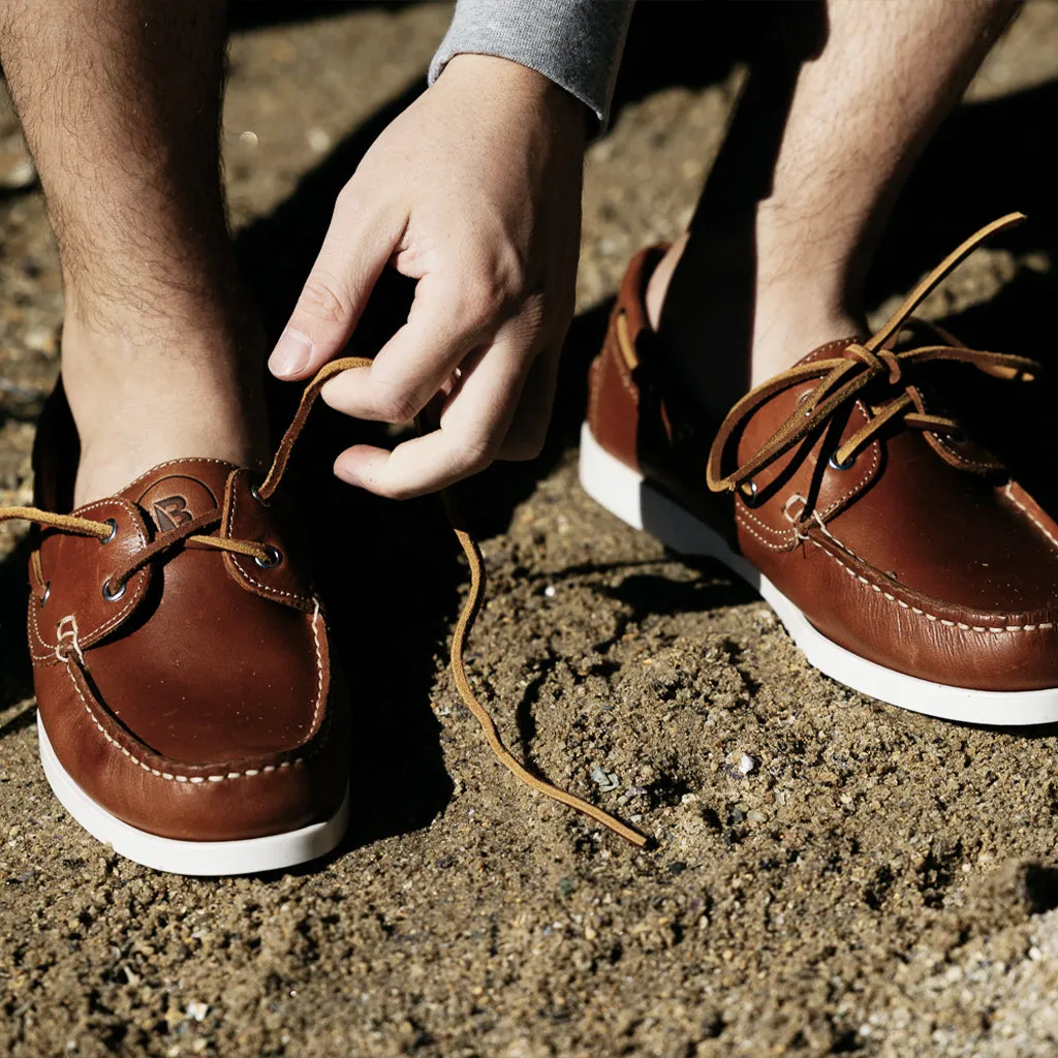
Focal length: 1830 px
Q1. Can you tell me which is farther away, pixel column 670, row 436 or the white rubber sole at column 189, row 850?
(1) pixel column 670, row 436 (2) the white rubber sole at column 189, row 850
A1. 1

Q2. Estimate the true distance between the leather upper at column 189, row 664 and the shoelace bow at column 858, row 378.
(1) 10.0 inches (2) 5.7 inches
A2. 1

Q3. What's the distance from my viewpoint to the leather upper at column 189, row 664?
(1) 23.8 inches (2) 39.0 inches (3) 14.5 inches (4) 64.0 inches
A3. 1

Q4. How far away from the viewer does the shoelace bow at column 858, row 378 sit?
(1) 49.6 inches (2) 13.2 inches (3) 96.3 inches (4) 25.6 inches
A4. 4

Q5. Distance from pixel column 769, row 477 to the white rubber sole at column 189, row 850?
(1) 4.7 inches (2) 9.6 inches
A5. 2

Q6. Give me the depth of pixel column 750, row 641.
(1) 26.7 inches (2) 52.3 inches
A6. 1

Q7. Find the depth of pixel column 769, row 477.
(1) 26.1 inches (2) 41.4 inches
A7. 1

